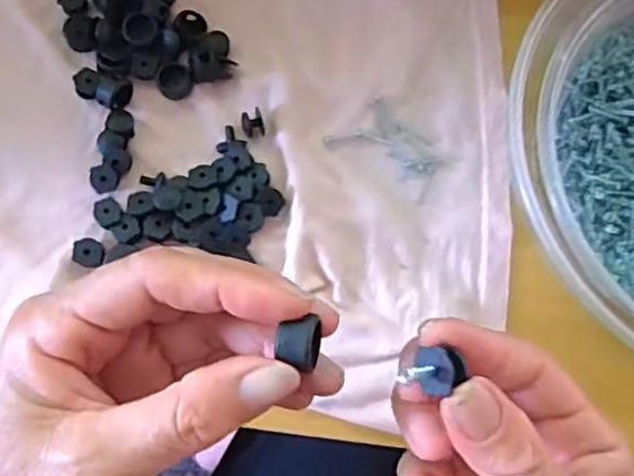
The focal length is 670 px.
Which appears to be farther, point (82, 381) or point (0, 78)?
point (0, 78)

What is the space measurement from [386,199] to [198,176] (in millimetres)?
92

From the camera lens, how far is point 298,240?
1.028 ft

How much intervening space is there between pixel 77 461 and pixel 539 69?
25.9cm

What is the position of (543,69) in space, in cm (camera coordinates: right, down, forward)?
(10.3, -7.9, 32.1)

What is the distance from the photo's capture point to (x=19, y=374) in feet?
0.62

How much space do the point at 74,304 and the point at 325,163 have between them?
0.17 metres

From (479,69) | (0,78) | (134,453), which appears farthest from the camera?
(479,69)

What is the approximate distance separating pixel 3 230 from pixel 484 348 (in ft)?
0.71

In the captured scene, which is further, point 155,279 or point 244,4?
point 244,4

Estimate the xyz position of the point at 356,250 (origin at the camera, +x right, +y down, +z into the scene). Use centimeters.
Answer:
(1.7, 0.5, 32.2)

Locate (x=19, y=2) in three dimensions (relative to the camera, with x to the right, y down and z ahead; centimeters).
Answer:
(-15.2, -12.0, 32.0)

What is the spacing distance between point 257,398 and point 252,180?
145 millimetres

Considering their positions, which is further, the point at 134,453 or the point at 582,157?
the point at 582,157

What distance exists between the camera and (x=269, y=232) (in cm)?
31.6

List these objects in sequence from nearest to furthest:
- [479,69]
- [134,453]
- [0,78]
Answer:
1. [134,453]
2. [0,78]
3. [479,69]

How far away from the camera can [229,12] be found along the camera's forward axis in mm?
335

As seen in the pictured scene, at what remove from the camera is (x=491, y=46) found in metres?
0.36

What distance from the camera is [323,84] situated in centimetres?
33.6

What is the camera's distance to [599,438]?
22.6 centimetres

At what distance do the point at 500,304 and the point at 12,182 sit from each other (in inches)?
9.42

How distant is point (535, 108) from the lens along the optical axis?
0.32 meters

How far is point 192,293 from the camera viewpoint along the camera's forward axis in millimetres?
187
